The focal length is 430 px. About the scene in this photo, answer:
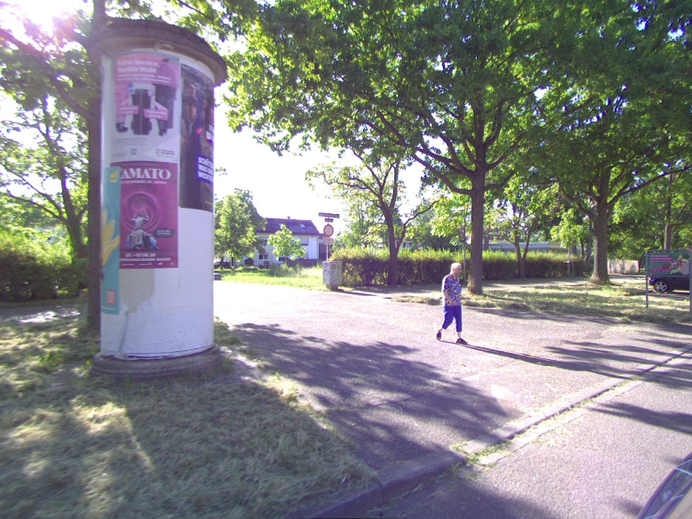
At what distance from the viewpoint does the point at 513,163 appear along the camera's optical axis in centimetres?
1625

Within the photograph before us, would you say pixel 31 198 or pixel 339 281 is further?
pixel 339 281

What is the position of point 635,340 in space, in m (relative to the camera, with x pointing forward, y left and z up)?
(8.32, -5.58, -1.50)

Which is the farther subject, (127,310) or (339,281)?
(339,281)

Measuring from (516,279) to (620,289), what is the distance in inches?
379

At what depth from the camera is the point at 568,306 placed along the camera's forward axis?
1236cm

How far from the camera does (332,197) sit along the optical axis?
74.6ft

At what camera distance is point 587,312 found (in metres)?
11.9

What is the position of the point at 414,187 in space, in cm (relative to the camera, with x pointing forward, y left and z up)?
(2251, -363, 361)

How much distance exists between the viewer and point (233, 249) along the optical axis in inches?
1618

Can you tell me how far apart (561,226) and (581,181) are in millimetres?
16516

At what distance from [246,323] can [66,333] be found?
11.1ft

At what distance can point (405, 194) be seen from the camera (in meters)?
21.6

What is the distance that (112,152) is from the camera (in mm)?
5029

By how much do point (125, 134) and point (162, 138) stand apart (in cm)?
42

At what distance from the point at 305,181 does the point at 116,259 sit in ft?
53.0

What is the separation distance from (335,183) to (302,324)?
44.1ft

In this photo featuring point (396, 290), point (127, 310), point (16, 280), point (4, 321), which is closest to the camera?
point (127, 310)

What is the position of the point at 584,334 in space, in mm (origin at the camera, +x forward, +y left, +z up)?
(8993, -4968, -1509)

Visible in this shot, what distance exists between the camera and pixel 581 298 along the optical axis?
14343 millimetres

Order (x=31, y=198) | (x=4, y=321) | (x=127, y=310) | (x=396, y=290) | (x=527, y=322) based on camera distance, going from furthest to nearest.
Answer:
1. (x=396, y=290)
2. (x=31, y=198)
3. (x=527, y=322)
4. (x=4, y=321)
5. (x=127, y=310)

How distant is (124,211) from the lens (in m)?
4.96

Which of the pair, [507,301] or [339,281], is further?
[339,281]
